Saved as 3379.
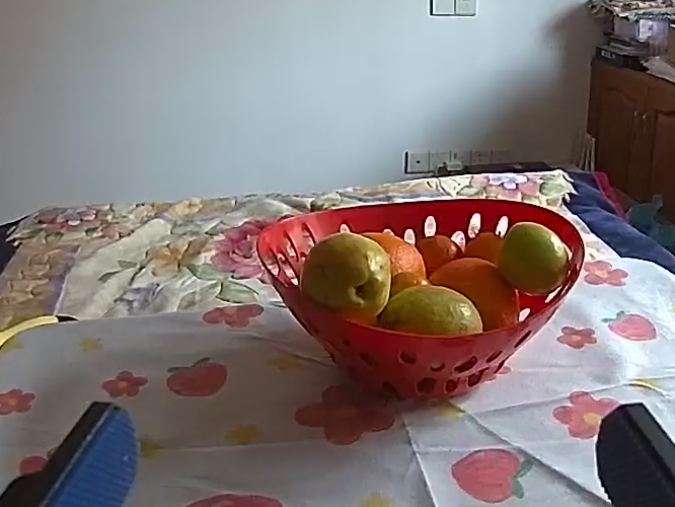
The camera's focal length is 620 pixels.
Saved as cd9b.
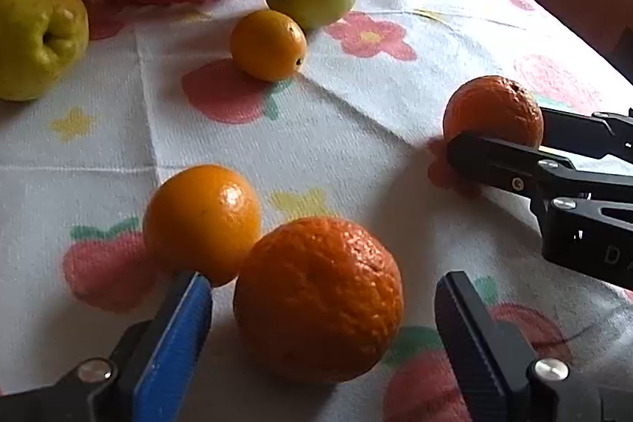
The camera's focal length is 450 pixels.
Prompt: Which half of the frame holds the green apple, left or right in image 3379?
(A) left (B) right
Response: B

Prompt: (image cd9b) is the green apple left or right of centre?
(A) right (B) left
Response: B

